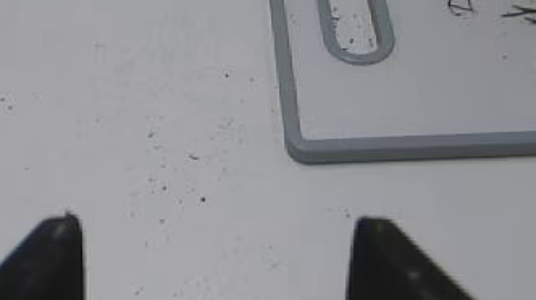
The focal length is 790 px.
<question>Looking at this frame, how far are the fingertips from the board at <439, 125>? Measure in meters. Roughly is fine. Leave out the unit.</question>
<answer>0.32</answer>
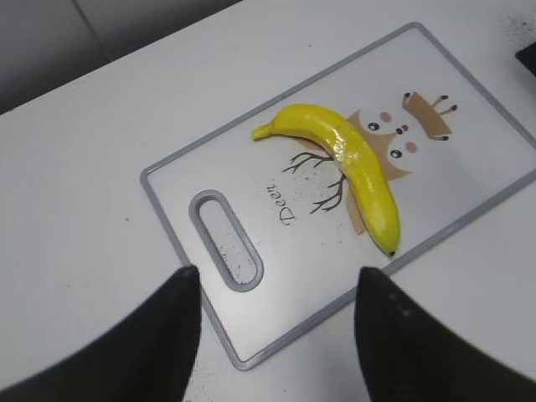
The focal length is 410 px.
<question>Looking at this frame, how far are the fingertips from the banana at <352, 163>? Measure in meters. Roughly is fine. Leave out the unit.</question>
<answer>0.29</answer>
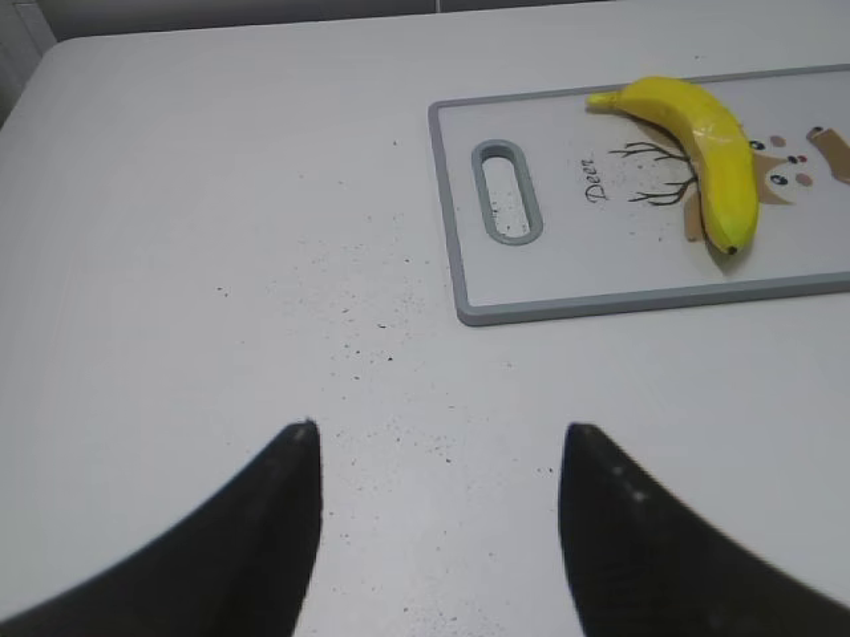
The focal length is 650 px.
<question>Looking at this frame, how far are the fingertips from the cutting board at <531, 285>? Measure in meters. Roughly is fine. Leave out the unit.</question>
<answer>0.31</answer>
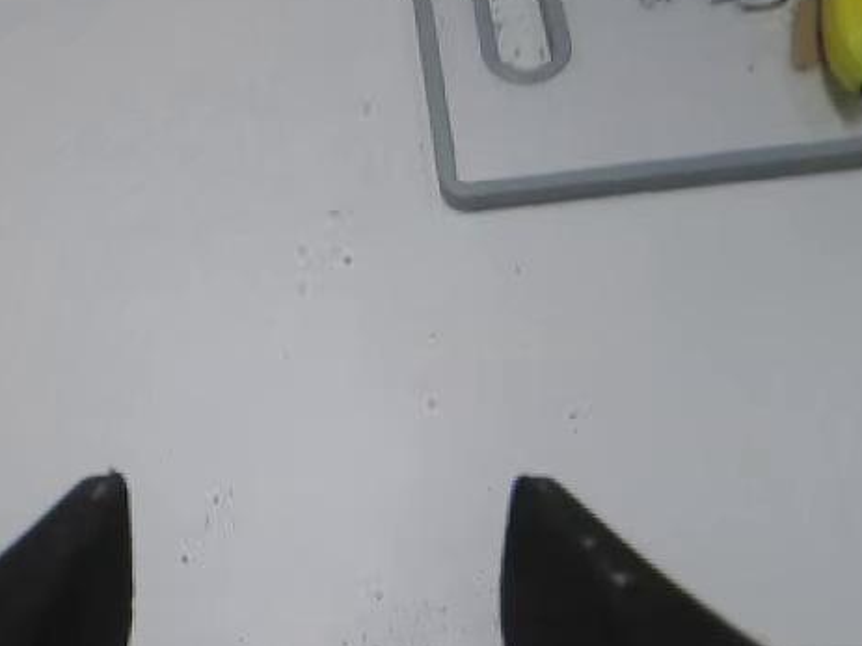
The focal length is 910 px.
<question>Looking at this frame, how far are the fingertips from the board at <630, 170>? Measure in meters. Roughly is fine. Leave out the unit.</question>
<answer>0.32</answer>
